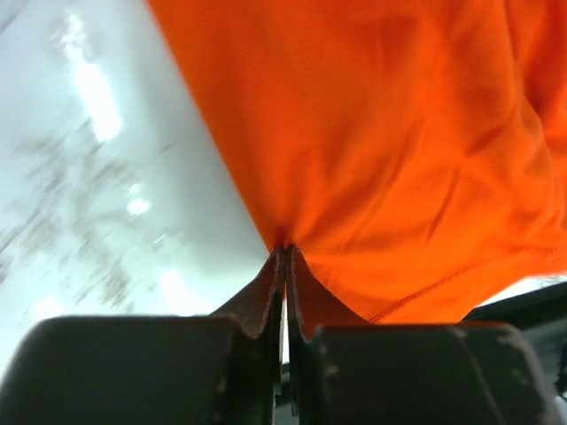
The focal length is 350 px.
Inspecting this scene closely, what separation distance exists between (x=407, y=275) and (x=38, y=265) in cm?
15.3

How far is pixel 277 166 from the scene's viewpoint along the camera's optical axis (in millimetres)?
124

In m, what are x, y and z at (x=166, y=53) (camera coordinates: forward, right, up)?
(0.101, -0.036, 0.047)

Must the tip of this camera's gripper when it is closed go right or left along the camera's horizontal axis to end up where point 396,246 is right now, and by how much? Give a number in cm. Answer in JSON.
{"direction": "right", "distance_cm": 4.9}

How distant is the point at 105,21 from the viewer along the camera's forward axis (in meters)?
0.094

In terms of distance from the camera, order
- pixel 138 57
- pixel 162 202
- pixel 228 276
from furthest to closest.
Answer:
pixel 228 276 → pixel 162 202 → pixel 138 57

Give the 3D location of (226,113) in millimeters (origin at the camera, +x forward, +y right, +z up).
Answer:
(113, -20, 33)

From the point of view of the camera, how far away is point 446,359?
0.103ft

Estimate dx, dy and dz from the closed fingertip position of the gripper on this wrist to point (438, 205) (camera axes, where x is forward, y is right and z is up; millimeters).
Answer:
(3, 68, 22)

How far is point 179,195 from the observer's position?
126mm

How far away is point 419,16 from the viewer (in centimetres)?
11.4

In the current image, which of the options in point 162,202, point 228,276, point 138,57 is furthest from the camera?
point 228,276

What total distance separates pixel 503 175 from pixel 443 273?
0.175 ft

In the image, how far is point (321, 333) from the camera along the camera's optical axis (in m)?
0.033

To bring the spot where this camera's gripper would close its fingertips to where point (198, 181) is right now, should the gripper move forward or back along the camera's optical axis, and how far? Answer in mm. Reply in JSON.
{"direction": "back", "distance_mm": 25}

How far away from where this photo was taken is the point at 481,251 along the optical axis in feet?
0.567

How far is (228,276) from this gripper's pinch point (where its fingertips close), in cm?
2.6

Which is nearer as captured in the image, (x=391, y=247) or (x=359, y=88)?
(x=359, y=88)

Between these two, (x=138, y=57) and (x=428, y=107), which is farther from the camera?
(x=428, y=107)

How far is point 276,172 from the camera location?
12.5 centimetres

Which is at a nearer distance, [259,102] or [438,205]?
[259,102]

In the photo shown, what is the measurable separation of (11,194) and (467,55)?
16.4cm

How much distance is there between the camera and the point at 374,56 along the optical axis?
11.6 cm

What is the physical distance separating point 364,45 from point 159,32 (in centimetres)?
6.4

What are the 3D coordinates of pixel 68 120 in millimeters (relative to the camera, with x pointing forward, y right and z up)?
(104, -67, 28)

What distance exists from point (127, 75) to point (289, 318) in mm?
84
